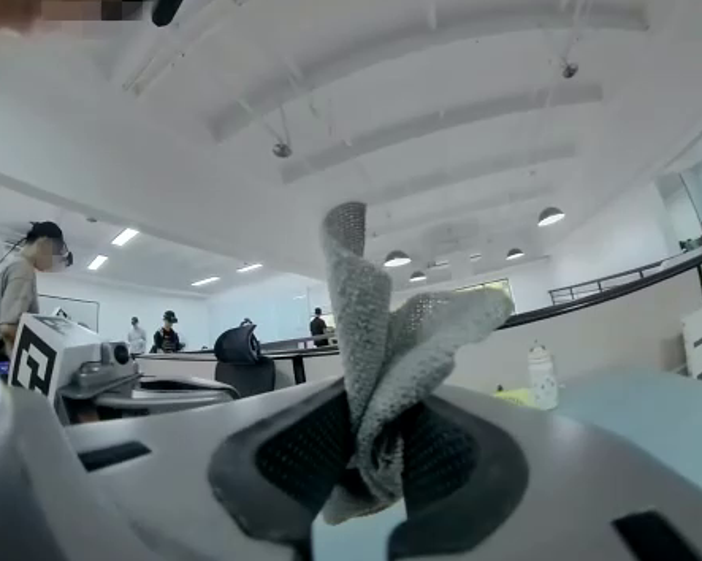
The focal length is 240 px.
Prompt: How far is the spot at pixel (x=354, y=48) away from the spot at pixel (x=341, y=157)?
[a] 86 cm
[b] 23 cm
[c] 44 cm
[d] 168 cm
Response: d

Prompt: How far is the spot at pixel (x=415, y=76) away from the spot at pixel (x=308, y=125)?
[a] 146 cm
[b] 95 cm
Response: a

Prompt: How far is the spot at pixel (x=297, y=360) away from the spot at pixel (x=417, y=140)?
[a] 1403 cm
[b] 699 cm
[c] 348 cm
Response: c

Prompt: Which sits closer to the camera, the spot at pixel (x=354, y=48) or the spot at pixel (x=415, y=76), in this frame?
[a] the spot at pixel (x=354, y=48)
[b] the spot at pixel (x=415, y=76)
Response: a

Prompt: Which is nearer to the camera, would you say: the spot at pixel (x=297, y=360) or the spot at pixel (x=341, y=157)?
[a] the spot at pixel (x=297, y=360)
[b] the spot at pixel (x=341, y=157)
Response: a

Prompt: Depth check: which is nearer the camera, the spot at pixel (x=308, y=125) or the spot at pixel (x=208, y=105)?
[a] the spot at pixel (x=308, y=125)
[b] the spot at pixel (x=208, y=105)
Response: b

